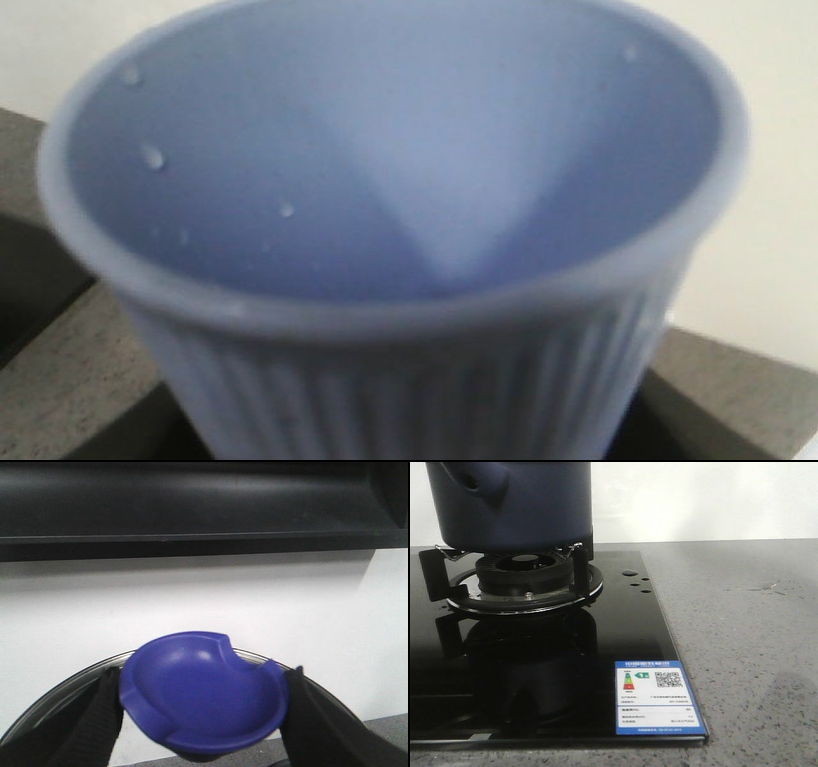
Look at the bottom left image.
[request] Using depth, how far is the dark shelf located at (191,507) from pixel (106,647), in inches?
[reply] Approx. 7.8 in
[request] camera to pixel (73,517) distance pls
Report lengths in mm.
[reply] Approx. 291 mm
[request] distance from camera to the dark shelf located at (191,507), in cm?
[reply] Approx. 32.5 cm
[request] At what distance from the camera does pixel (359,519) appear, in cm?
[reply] Approx. 36.9 cm
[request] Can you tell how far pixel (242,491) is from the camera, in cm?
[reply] Approx. 34.4 cm
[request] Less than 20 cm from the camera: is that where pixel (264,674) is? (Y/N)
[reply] Y
